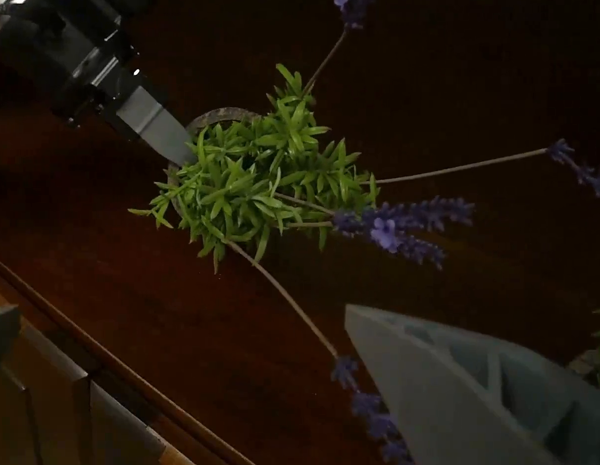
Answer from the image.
How much distance separates the camera from the fake plant at pixel (250, 176)?
Answer: 31.3 centimeters
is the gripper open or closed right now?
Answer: The gripper looks open, with a wide gap between its fingers.
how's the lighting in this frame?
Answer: Dim, with a very dark background
What's the spatial distance between the fake plant at pixel (250, 176) and pixel (221, 224)?
Answer: 3.8 centimeters
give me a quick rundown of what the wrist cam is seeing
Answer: A bushy green plant with several thin stems of purple flowers is on or over a dark reddish-brown surface. A grey finger on a black mechanism reaches in from the top left, and a larger ribbed grey finger is at the lower right. Some brownish panels or blocks show in the bottom left corner.
Estimate depth: pixel (221, 224).
Answer: 32.2 centimeters
